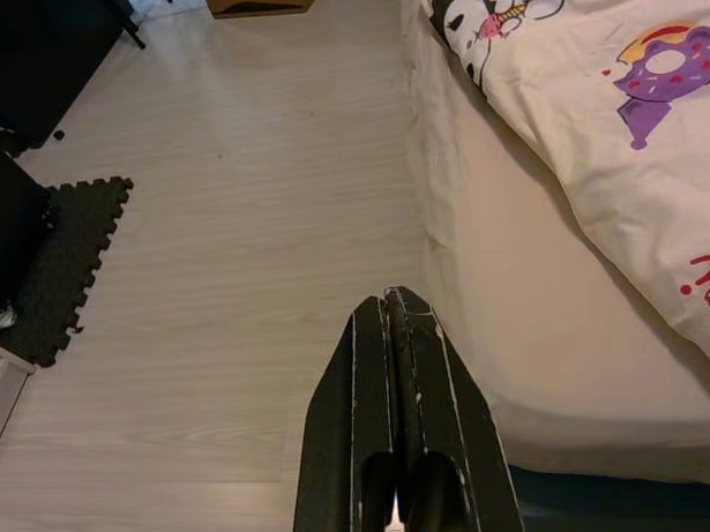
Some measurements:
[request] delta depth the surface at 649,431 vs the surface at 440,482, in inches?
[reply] 11.4
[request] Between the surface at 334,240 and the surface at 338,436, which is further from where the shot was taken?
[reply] surface at 334,240
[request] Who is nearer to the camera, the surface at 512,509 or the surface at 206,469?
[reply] surface at 512,509
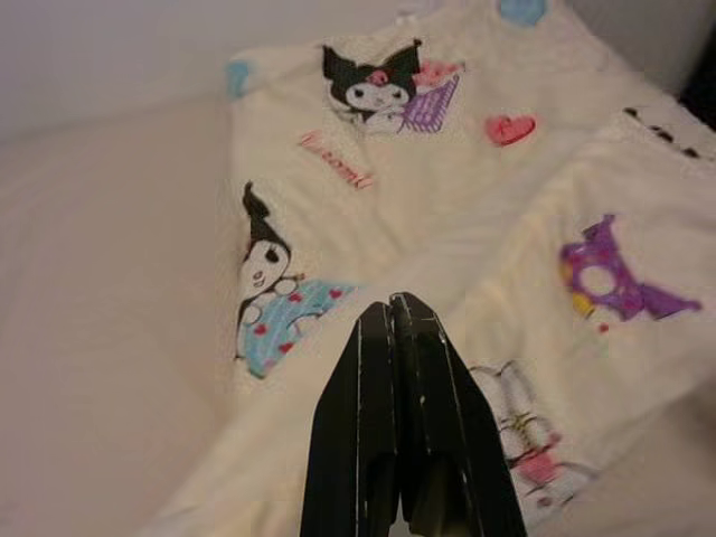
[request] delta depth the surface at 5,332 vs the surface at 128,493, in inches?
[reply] 4.7
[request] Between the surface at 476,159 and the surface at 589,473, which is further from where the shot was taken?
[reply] surface at 476,159
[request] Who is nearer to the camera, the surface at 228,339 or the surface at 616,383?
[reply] surface at 616,383
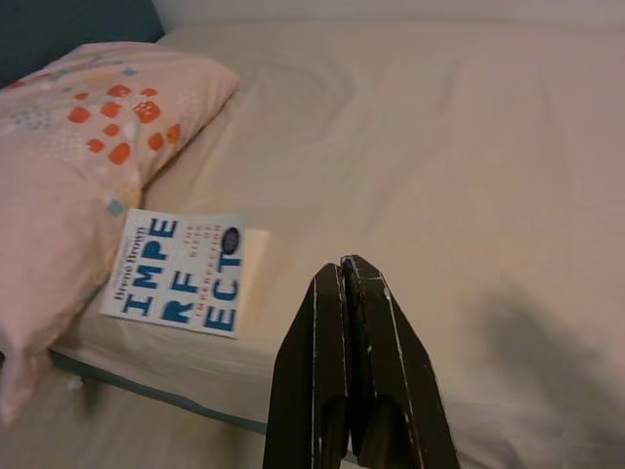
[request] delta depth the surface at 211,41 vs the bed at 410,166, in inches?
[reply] 13.7
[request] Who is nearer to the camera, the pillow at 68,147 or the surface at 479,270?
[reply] surface at 479,270
